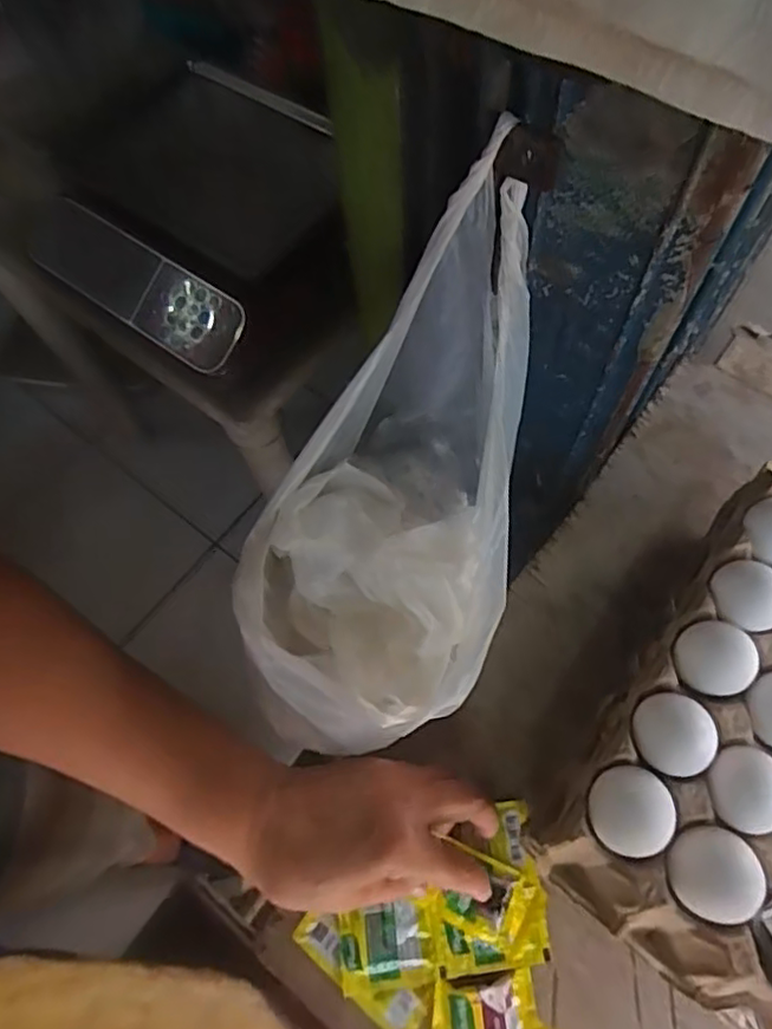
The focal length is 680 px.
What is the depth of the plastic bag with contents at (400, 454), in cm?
35.9
